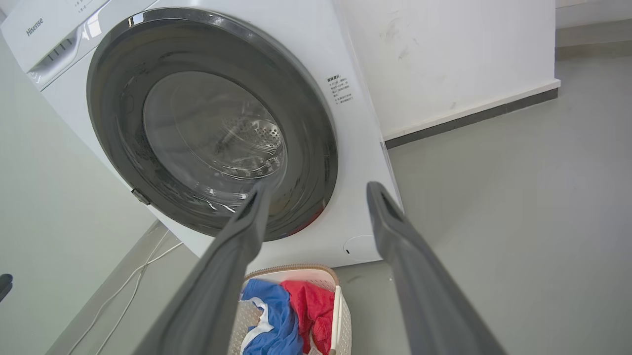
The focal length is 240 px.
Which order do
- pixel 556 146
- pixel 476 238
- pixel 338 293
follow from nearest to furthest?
pixel 338 293 → pixel 476 238 → pixel 556 146

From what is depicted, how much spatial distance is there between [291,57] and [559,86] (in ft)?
3.711

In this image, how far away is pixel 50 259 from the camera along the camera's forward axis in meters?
0.910

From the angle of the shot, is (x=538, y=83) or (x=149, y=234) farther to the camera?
(x=149, y=234)

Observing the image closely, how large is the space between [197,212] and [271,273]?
238 mm

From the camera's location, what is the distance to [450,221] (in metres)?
0.693

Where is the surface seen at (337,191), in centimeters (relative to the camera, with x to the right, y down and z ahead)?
(5.0, 3.6, 52.0)

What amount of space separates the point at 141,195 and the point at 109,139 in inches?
5.48

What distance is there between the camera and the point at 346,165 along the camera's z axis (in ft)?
1.571

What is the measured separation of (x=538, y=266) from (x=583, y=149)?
445mm

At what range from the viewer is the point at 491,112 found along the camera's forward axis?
96.7 cm

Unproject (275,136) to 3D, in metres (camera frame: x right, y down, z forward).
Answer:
(-0.078, -0.078, 0.498)

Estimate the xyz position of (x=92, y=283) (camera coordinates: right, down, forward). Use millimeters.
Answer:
(-971, 481, 1026)

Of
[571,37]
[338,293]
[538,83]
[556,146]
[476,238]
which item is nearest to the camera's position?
[338,293]

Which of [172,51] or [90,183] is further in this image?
[90,183]

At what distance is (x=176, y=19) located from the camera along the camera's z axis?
31.3cm

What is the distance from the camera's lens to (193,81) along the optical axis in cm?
41.9

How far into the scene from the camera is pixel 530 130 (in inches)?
32.70

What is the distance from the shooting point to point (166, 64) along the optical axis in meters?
0.382

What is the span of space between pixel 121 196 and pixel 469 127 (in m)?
1.668

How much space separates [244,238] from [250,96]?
397 mm

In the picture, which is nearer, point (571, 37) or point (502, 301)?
point (502, 301)

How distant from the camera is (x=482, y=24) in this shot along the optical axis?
0.806 m
